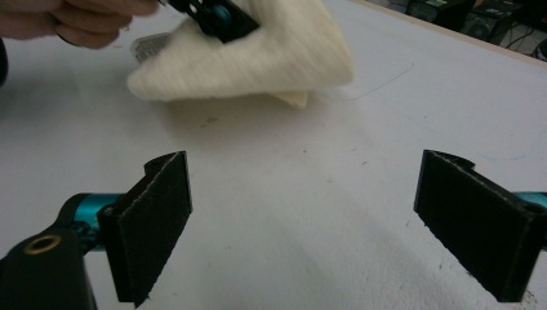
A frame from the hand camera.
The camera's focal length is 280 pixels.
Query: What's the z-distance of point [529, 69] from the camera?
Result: Roughly 12.3 in
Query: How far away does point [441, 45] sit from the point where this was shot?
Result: Roughly 13.8 in
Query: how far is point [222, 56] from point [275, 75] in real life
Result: Roughly 1.4 in
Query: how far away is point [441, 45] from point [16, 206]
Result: Roughly 17.5 in
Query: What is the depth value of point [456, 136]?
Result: Roughly 8.9 in
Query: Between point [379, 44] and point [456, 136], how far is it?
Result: Roughly 6.7 in
